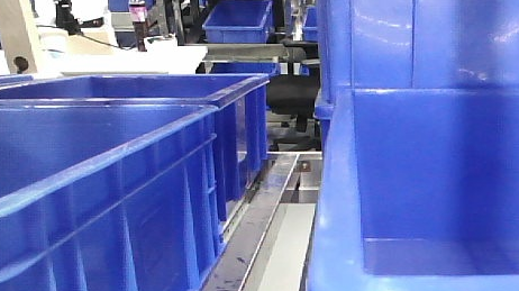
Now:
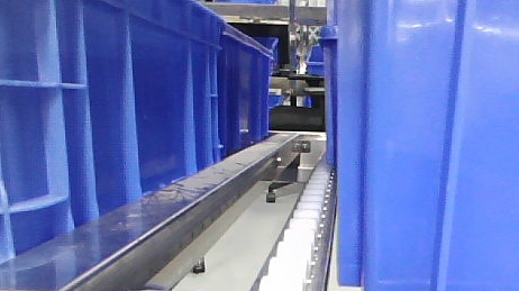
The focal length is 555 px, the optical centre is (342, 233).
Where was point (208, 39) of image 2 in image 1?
[203, 141]
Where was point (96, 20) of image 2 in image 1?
[94, 239]
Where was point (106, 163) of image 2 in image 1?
out of view
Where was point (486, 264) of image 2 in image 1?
out of view
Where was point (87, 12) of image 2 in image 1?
[84, 242]
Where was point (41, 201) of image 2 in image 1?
out of view
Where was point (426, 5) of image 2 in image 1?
out of view
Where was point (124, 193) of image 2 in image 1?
out of view
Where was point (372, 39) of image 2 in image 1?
out of view
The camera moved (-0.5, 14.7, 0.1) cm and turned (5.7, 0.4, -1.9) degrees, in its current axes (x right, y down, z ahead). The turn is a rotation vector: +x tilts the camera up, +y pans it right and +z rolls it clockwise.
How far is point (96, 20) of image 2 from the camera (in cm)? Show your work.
Same point in image 1: (94, 239)
Lens distortion: small
Corrected for the turn = (94, 239) rotated by (-5.7, -0.4, 1.9) degrees = (87, 286)
Parallax in y = 286 - 20 = 266 px
Pixels from centre = 286 - 233 = 53 px
Depth = (focal length * move down - pixels from centre * move ahead) / parallax = (555 * 14.7 - 53 * 0.1) / 266 = (8158.5 - 5.3) / 266 = 8153.2 / 266 = 30.7 cm
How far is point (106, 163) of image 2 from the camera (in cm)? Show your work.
Same point in image 1: out of view, so can't triangulate
Depth: about 33.5 cm
